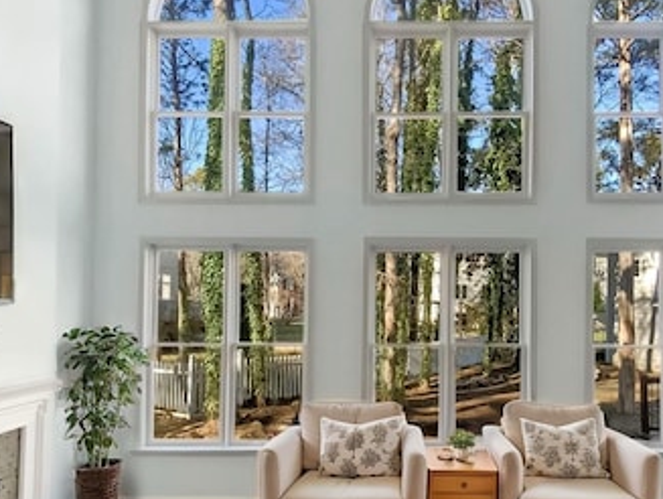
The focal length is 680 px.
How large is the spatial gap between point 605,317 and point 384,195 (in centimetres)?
201

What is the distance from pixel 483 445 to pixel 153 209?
3129 mm

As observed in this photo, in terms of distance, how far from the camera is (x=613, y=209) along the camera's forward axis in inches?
206

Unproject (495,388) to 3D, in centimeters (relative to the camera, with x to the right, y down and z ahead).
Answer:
(133, 112, 531)

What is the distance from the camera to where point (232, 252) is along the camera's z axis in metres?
5.55

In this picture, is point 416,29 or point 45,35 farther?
point 416,29

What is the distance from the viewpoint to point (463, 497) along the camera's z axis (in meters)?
3.95

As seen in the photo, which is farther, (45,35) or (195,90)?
(195,90)

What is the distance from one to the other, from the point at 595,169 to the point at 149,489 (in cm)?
433

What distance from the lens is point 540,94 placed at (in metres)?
5.35

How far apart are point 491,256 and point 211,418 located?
2606 mm

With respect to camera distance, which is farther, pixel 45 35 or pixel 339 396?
pixel 339 396

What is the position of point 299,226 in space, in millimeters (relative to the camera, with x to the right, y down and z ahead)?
(-239, -175, 5432)

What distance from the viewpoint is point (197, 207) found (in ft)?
18.2

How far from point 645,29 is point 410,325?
3043mm

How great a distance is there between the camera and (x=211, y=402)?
5527mm

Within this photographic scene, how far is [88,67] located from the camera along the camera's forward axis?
5.54 m

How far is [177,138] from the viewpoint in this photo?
5.72m

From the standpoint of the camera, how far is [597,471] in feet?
13.8

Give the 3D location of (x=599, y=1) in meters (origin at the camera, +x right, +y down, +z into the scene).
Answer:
(2.18, -2.01, 5.48)

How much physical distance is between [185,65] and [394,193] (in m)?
2.02
